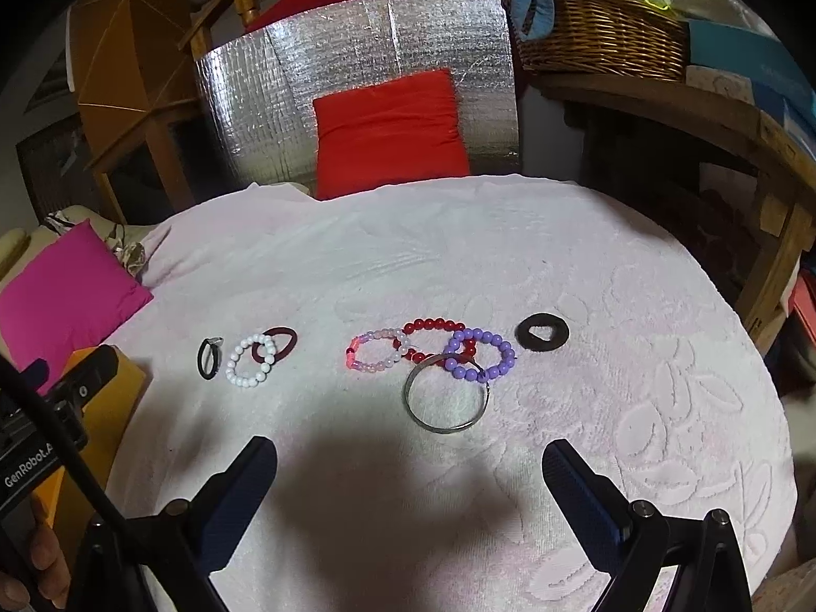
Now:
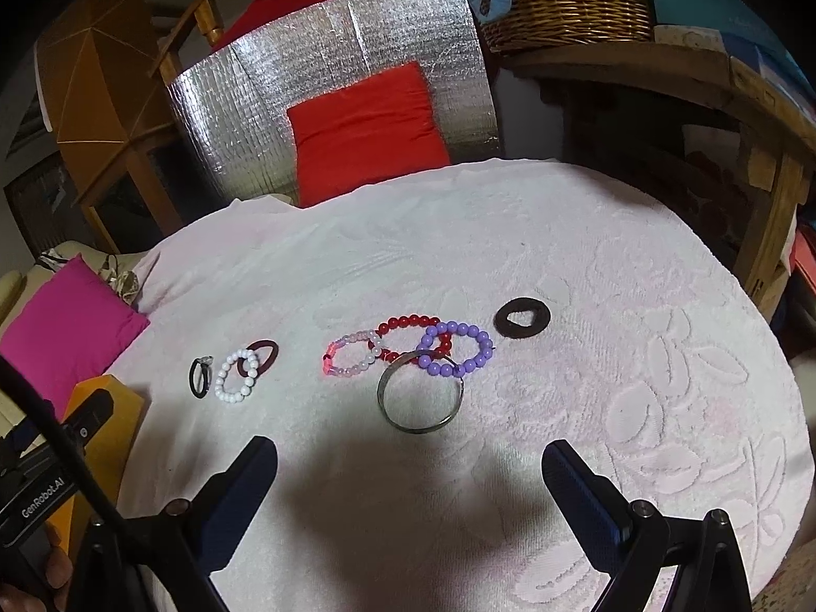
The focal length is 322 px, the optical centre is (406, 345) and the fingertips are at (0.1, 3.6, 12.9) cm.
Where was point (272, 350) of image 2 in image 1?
[290, 338]
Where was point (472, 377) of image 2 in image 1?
[495, 383]
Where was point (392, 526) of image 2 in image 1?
[414, 521]
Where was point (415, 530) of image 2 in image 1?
[436, 526]
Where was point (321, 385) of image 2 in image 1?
[343, 378]
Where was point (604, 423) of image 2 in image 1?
[615, 437]
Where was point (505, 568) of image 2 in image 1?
[521, 566]
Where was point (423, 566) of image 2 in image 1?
[445, 562]
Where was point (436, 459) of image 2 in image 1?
[460, 459]
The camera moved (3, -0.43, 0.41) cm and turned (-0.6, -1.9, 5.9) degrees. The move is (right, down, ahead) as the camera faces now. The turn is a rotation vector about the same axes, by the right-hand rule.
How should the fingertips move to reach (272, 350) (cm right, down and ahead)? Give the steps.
Same point in image 1: (290, 338)
Lens distortion: too large to triangulate
Depth ≈ 30.6 cm
Right of the camera ≈ -13.7 cm
Down from the camera ≈ 0.5 cm
Offset = (right, down, depth) - fingertips = (-13.7, 0.5, 30.6) - (0.1, 3.6, 12.9) = (-13.8, -3.1, 17.7) cm
Would closing now pinch that exact spot? no
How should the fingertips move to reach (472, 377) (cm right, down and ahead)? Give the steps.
Same point in image 1: (495, 383)
Lens distortion: small
With the camera's turn undone = (495, 383) rotated by (0.6, 1.9, -5.9) degrees = (510, 370)
Disparity in x = 510 - 472 = 38 px
Pixels from centre = 510 - 406 = 104 px
Depth = (focal length × move right - pixels from centre × move ahead) / disparity = (322 × 3 - 104 × 0.41) / 38 = (966 - 42.64) / 38 = 923.36 / 38 = 24.3 cm
Right of the camera = (x - centre x) × depth / focal length = (472 - 406) × 24.3 / 322 = 5.0 cm
Down from the camera = (y - centre y) × depth / focal length = (377 - 345) × 24.3 / 322 = 2.4 cm
Offset = (right, down, depth) - fingertips = (5.0, 2.4, 24.3) - (0.1, 3.6, 12.9) = (4.9, -1.2, 11.4) cm
Would closing now pinch that exact spot? no
